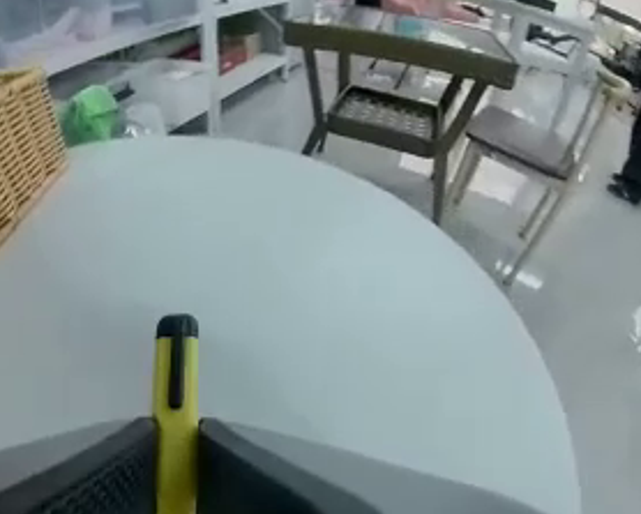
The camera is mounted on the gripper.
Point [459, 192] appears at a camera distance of 1497 mm.
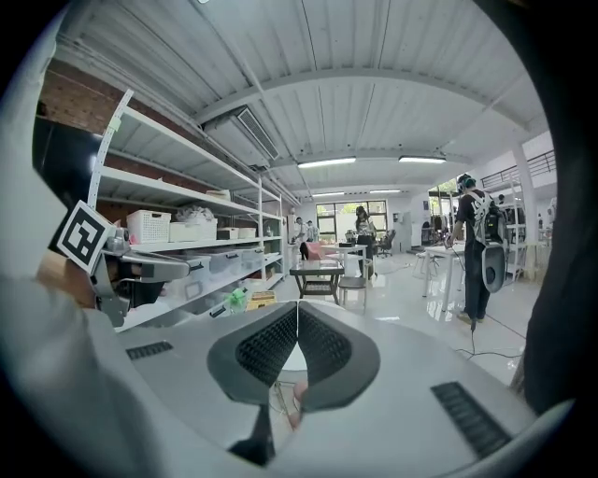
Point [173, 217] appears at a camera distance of 1168 mm.
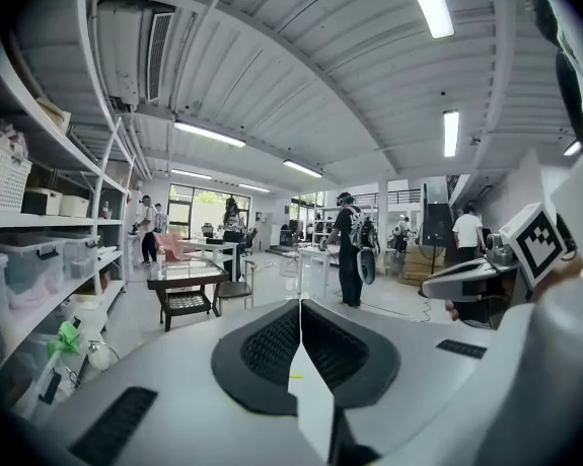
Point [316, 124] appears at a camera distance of 2292 mm.
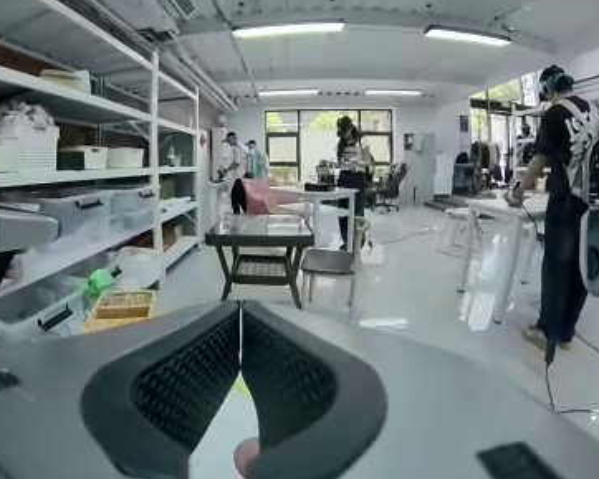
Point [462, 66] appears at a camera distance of 3559 mm.
